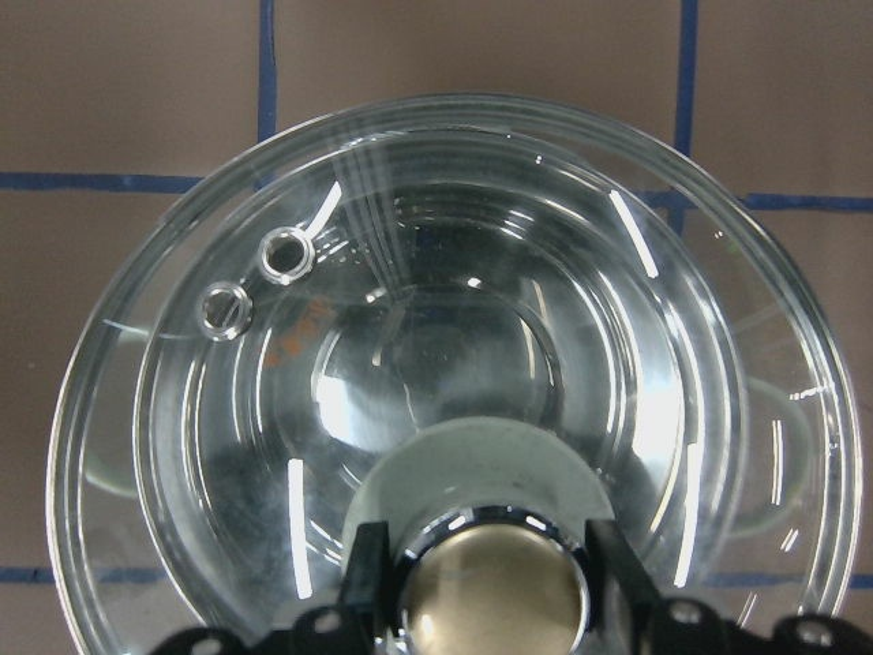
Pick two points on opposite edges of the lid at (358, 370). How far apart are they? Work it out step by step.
Real size: about 22.3 cm
Endpoints: (66, 381), (838, 354)
Apparent size = sqrt((838 - 66)^2 + (381 - 354)^2) = 772 px
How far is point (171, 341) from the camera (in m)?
0.192
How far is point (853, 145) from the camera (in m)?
0.371
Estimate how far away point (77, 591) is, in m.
0.181
